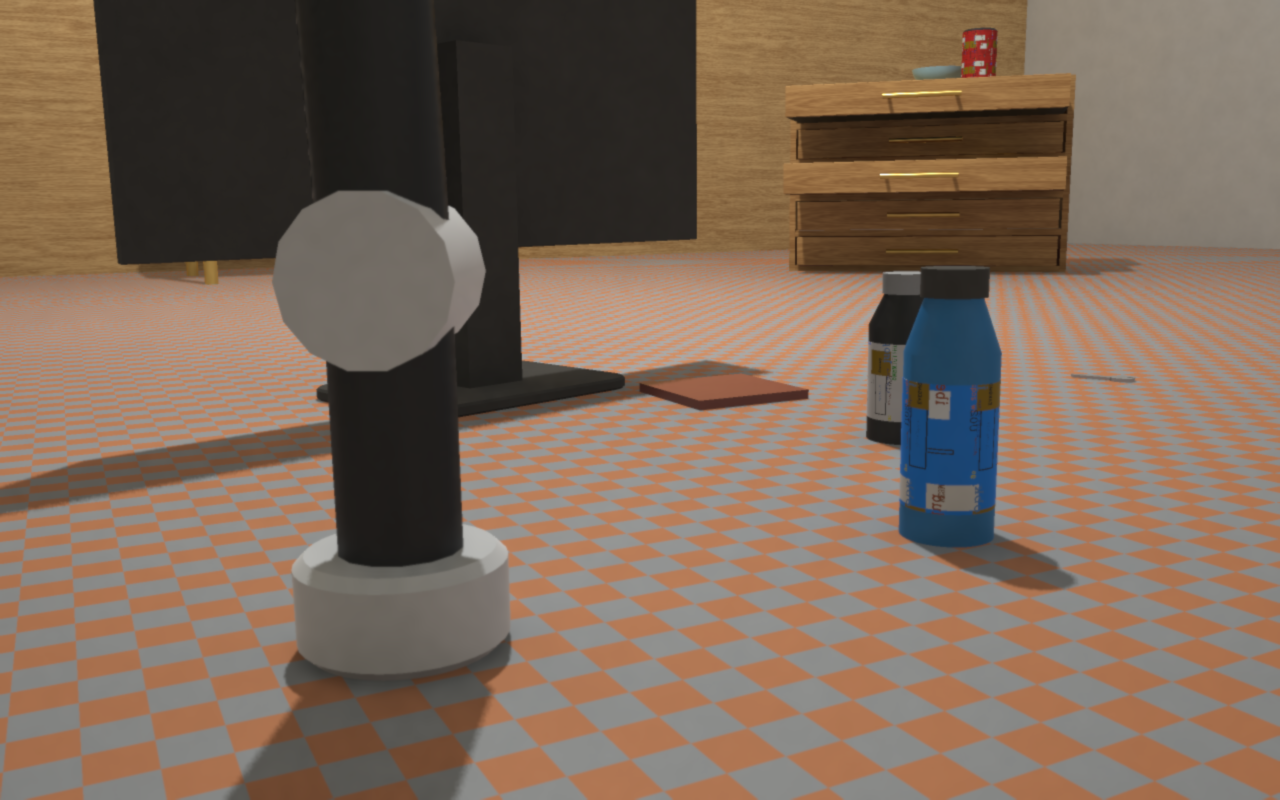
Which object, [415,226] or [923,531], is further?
[923,531]

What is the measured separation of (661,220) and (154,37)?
0.491 meters

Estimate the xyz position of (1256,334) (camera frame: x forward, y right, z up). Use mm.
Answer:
(1264, 705, 75)

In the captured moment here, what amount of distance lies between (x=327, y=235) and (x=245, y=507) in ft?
0.929

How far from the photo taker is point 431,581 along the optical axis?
1.181ft

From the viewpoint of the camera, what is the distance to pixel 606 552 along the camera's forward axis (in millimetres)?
496

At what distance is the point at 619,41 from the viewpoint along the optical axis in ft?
3.290

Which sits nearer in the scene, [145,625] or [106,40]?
[145,625]

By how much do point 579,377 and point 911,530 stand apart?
1.567ft

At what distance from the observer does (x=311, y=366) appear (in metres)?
1.104

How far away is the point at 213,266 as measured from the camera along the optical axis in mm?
2382

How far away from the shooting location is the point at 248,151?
2.513 feet

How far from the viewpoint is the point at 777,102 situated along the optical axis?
376.1 cm

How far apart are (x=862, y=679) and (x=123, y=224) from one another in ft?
1.883

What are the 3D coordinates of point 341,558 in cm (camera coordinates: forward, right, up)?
(37.9, -10.2, -5.4)

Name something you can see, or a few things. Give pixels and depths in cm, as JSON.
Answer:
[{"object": "key", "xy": [1110, 378], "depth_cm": 95.0}, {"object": "tile", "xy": [723, 391], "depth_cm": 87.7}]

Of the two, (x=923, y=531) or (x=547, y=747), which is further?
(x=923, y=531)

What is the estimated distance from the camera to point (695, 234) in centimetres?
110.5
